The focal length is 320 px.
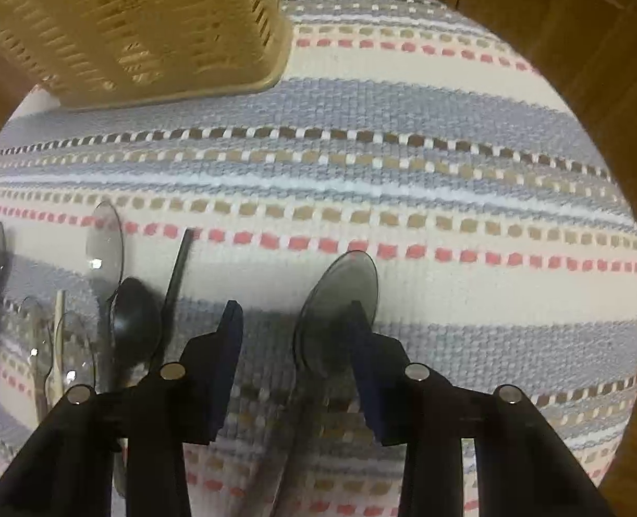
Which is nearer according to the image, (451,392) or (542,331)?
(451,392)

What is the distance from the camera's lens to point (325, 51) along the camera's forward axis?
16.3 cm

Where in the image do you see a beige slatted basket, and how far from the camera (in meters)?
(140, 0), 0.088 meters

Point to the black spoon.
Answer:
[136,318]

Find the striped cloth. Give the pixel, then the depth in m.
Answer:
(453, 146), 0.146 m

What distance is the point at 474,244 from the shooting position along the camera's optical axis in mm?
137

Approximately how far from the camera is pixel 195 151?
156 mm

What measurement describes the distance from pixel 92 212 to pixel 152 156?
0.171 ft

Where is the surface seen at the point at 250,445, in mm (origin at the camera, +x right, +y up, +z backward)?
(-29, -87, -128)

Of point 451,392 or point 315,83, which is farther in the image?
point 315,83

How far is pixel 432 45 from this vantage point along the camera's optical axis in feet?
0.521

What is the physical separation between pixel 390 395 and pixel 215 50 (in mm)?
163

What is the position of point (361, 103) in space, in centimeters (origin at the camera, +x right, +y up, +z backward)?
(2.4, 8.1, -15.4)

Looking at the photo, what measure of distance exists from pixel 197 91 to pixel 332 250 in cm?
12.2

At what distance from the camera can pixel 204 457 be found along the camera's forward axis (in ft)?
0.419

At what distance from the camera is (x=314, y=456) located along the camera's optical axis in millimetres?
126

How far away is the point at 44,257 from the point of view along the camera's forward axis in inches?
6.04

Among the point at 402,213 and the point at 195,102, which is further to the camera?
the point at 195,102

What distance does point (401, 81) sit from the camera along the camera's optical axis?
15.5 centimetres

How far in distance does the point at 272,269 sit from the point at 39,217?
0.578 ft
